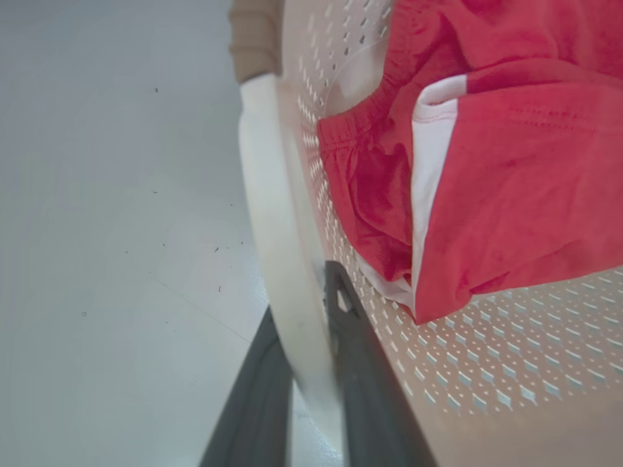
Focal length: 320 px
Which sits closer to the camera, the point at (596, 421) or the point at (577, 121), in this frame?
Answer: point at (577, 121)
What is the depth value of the point at (607, 387)? (in centimetres) Digits only.
Answer: 15.0
Please estimate how far the point at (596, 421) lies from the point at (465, 444). (in centimetres) Digits only.
Answer: 6.3
Let me know the depth of the point at (433, 245). (in centimetres) Digits only.
Answer: 15.4
Looking at this photo, what's the depth of the point at (233, 340)? (in centimetres) Digits only.
Answer: 24.9
For this image, is the camera closer to the point at (465, 444) or not, when compared with the point at (39, 136)?
Answer: yes
How far does the point at (39, 136) sit from the point at (233, 340)? (in centimetres) Digits only.
Answer: 19.1
